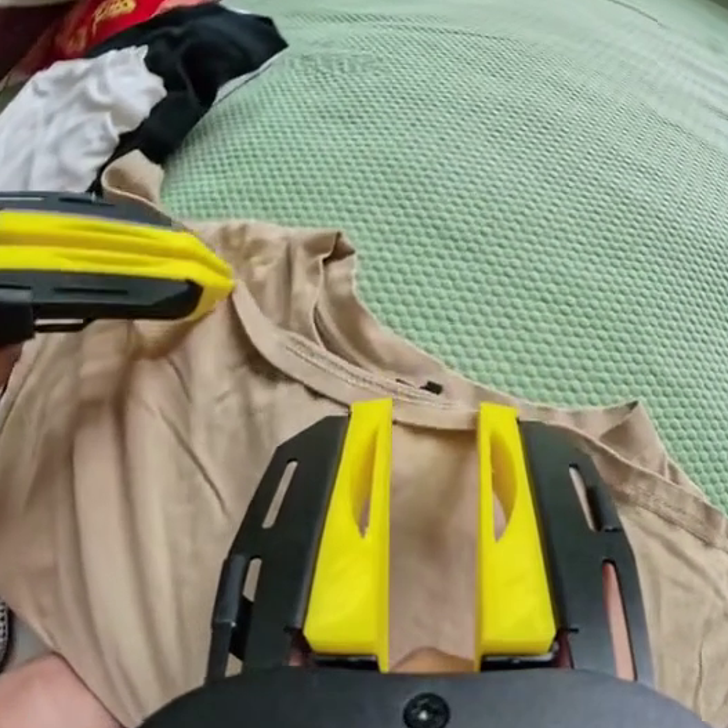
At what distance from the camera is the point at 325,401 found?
217 mm

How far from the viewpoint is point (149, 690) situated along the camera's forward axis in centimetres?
18.5

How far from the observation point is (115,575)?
21.5 centimetres

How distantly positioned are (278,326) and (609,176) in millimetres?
274

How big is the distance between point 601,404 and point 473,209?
156 mm

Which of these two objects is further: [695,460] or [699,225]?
[699,225]

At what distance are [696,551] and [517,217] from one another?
246mm

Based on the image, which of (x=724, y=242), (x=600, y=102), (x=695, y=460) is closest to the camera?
(x=695, y=460)

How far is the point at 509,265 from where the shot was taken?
9.32 inches

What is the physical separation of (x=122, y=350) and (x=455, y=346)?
0.728ft

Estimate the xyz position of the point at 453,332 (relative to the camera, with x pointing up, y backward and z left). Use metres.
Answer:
(0.020, -0.229, -0.053)

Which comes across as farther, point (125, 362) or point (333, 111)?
point (333, 111)

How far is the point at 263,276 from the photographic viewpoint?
25.0 cm

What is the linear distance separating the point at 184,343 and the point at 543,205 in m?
0.261

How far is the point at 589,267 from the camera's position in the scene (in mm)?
228

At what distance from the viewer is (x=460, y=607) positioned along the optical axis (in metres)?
0.176

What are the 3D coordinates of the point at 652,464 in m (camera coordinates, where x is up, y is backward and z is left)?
(-0.056, -0.180, -0.169)

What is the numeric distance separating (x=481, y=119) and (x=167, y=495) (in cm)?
36.4

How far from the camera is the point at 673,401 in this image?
0.626 feet

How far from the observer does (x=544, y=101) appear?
0.287 m

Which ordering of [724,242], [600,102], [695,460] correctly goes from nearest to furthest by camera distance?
[695,460]
[724,242]
[600,102]

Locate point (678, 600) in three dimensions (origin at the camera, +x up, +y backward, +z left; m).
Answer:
(-0.130, -0.141, -0.174)

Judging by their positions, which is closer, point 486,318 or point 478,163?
point 486,318
